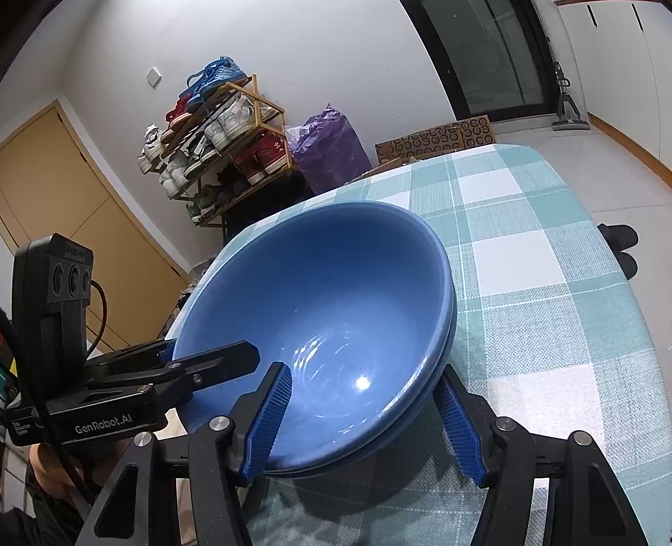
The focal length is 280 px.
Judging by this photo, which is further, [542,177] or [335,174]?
[335,174]

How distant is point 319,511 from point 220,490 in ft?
0.48

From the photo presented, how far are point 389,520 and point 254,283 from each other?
0.19 meters

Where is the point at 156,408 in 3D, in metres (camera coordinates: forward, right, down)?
(0.093, -0.080, 0.056)

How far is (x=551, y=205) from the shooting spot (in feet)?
0.75

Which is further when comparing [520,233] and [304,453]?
[520,233]

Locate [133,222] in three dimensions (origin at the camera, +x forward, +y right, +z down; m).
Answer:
(1.746, -1.578, -0.431)

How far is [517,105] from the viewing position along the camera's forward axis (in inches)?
49.49

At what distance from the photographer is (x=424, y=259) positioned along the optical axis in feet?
0.47

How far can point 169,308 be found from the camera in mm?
1928

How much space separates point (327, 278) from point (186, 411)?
0.441ft

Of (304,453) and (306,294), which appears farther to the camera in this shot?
(306,294)

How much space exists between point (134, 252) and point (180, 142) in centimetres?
106.1

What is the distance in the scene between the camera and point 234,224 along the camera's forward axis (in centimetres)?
142.4

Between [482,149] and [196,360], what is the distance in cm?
47.9

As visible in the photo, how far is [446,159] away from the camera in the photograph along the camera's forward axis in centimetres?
42.0

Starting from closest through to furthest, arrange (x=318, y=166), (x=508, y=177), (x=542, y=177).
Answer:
(x=542, y=177)
(x=508, y=177)
(x=318, y=166)

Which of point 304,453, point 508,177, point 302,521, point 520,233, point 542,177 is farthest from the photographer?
point 508,177

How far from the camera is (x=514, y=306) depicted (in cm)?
18.2

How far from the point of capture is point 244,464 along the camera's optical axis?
0.06 m

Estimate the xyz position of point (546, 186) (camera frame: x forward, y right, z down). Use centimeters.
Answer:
(25.4, 24.6, -11.2)

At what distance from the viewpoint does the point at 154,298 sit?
6.012ft

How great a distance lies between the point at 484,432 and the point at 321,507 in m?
0.15
